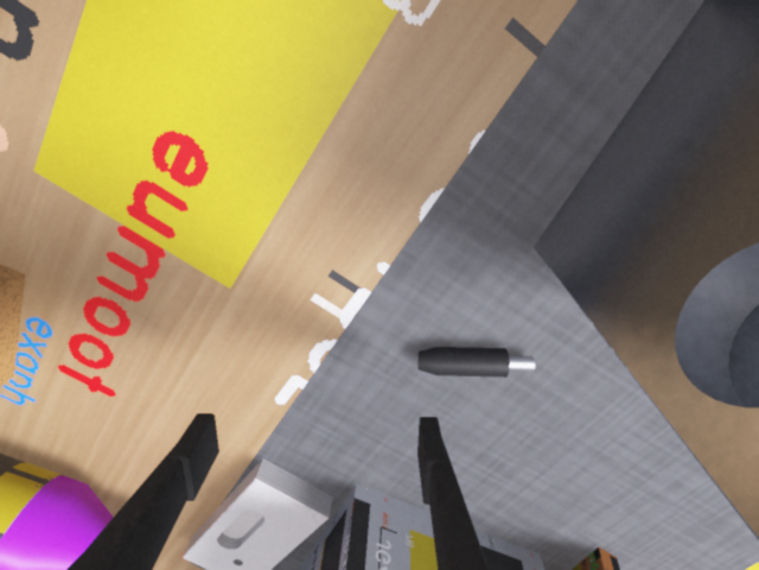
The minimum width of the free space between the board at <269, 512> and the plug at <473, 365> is 92 mm.
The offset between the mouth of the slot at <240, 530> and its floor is 6 mm.
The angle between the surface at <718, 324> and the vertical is 66°.
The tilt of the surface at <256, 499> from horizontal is 0°.
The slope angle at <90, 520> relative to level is 81°.
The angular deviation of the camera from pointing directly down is 26°.
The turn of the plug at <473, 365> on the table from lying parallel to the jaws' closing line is 2°.
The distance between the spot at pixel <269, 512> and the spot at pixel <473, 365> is 126 mm.
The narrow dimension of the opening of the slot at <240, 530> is 12 mm.
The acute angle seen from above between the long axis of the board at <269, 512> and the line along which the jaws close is 54°.
